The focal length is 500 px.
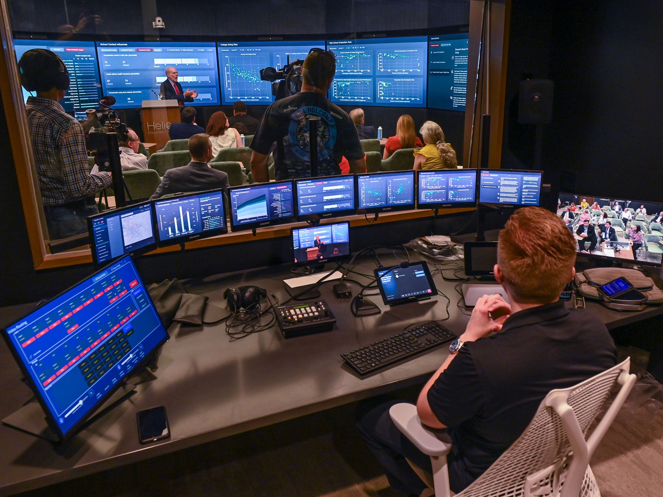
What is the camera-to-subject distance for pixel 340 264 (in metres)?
2.92

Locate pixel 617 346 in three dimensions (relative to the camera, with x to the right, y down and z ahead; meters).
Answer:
(1.86, 0.64, 3.23)

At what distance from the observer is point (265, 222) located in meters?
2.75

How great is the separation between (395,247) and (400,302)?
2.48 feet

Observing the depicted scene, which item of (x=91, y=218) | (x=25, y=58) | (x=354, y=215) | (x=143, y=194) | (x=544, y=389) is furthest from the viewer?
(x=143, y=194)

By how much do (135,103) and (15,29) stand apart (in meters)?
4.00

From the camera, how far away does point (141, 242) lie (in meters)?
2.39

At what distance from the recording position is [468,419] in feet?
4.68

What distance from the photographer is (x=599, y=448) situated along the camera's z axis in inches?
102

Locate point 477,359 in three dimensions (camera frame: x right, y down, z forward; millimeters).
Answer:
(386, 294, 1314)

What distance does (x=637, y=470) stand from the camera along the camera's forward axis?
2424mm

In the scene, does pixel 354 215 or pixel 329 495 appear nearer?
pixel 329 495

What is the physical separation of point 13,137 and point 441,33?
16.8 feet

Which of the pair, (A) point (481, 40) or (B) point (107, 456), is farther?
(A) point (481, 40)

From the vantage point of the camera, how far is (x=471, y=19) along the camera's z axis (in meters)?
3.63

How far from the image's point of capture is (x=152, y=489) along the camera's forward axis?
235 centimetres

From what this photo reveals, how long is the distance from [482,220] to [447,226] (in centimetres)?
36

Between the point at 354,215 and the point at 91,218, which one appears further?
the point at 354,215

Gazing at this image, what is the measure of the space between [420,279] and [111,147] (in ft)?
5.53

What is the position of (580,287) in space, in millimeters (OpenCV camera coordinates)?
(1269, 196, 2523)

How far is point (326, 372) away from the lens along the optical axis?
1.93m

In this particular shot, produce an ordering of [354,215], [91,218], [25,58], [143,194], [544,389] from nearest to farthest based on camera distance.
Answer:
[544,389] → [91,218] → [25,58] → [354,215] → [143,194]

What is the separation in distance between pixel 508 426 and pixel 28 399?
161 centimetres
